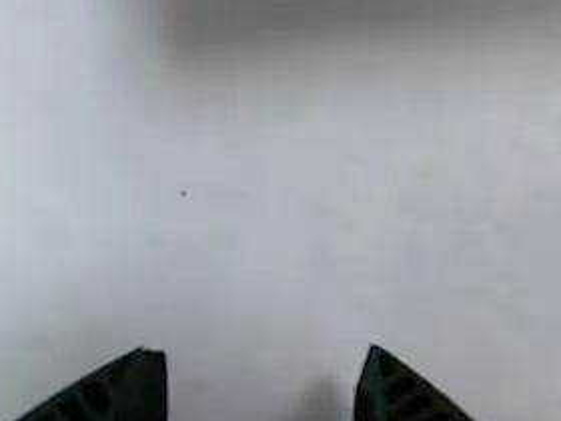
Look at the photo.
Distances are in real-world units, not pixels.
The straight-line distance between point (145, 209) and point (25, 179) is 1.9cm.
The camera sees point (371, 177) at a depth of 13.5cm.
The depth at point (63, 81) is 13.6cm.
Along the camera's viewing axis, point (27, 19) is 13.7cm out.
Point (145, 209) has a depth from the camera of 13.3cm.
